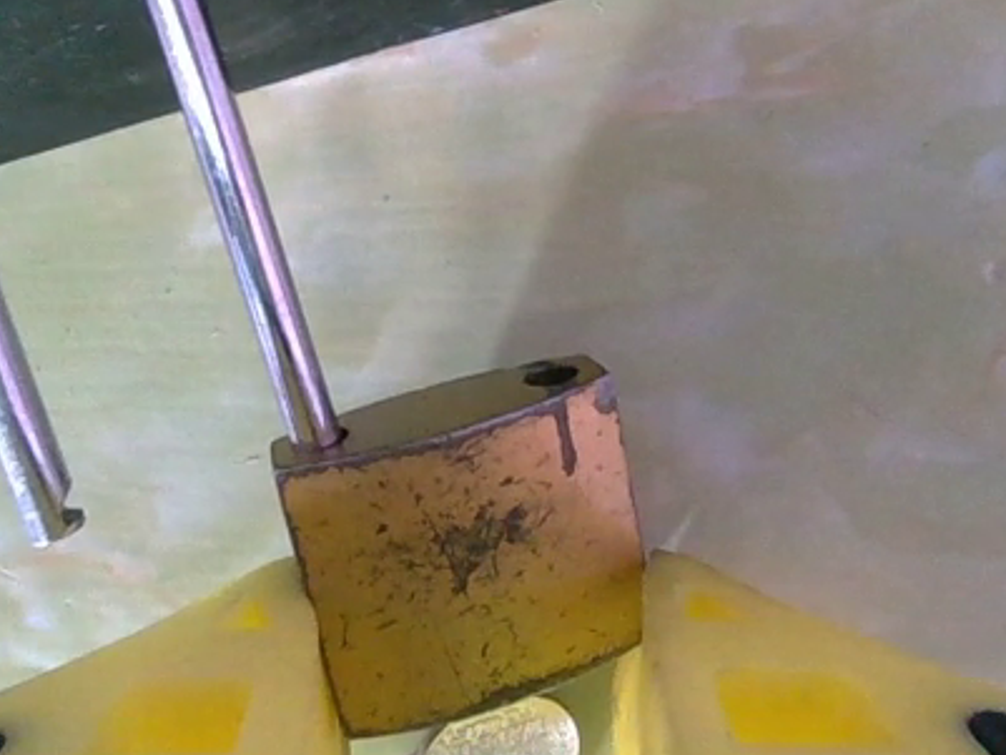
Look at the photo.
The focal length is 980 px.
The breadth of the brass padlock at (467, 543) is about 2.9 centimetres.
